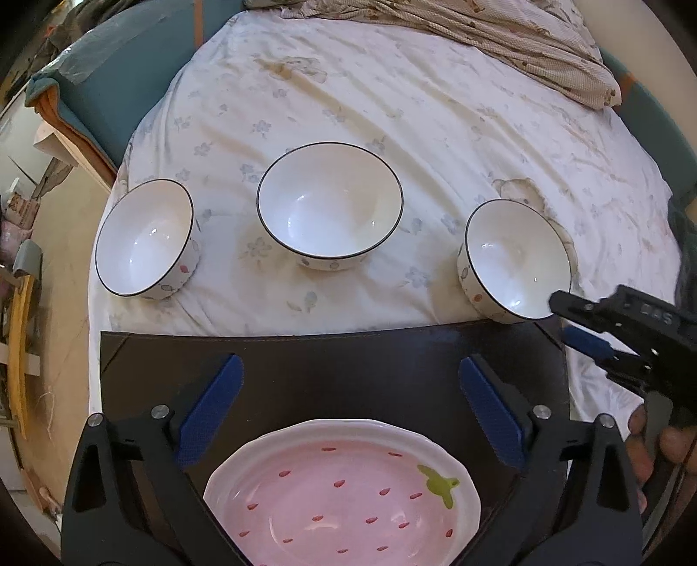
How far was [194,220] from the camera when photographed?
0.609ft

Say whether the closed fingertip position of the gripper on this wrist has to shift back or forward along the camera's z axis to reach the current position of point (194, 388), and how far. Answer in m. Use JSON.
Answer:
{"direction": "back", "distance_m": 0.054}

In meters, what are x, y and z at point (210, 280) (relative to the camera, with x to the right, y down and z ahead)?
(-0.124, 0.000, 0.216)

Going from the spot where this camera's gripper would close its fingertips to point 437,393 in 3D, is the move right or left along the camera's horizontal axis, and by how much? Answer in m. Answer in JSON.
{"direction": "right", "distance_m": 0.070}

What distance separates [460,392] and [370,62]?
503 mm

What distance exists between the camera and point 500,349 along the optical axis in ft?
0.685

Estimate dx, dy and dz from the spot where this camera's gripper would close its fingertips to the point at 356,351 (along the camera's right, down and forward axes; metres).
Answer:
(0.005, 0.021, 0.074)

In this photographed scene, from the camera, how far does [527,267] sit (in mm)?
236

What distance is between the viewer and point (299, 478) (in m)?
0.148

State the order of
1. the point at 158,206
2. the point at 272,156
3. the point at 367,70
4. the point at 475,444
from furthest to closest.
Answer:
the point at 367,70
the point at 272,156
the point at 158,206
the point at 475,444

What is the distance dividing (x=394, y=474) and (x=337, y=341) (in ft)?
0.369

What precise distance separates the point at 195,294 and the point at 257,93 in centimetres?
29.1

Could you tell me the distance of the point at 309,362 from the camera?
0.199 meters

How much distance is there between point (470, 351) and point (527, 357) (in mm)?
67

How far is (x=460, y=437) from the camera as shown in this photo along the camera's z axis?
0.182m

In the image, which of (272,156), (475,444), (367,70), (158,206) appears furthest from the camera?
(367,70)

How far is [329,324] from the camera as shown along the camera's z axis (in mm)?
212

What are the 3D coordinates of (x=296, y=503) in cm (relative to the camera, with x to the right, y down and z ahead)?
(-3.9, 16.3, 14.2)

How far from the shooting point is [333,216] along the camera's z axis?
0.804 feet

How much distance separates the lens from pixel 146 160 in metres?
0.246

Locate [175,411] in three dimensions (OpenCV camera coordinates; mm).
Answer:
(-55, 42, 64)

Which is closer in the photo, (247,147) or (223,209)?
(223,209)

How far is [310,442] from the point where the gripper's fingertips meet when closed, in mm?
73

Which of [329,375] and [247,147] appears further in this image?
[247,147]

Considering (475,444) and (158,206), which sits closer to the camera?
(475,444)

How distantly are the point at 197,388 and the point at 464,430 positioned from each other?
20.2 cm

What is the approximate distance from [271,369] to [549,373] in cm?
26.0
